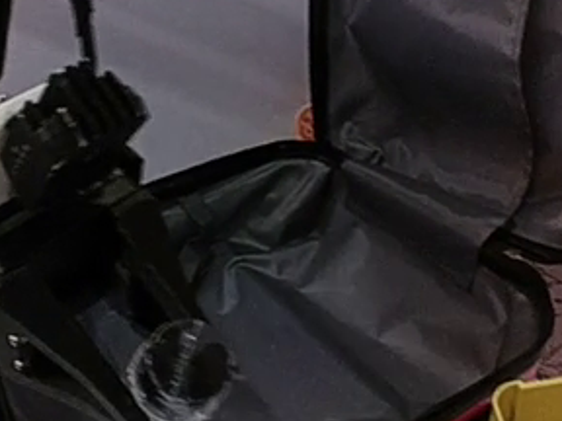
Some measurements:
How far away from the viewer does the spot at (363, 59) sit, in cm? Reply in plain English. The spot at (363, 59) sits 76.3 cm from the camera.
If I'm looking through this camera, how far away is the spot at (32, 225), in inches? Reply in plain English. The camera is separated from the spot at (32, 225) by 9.4 in.
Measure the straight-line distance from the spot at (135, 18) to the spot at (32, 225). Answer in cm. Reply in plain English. The direct distance between the spot at (135, 18) and the spot at (32, 225) works out to 59.6 cm.
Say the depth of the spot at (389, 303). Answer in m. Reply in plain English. The z-distance from the camera to the spot at (389, 303) is 0.644 m.
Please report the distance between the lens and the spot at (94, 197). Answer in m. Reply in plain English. The distance from the camera to the spot at (94, 197) is 0.254 m.
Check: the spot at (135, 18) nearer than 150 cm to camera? yes
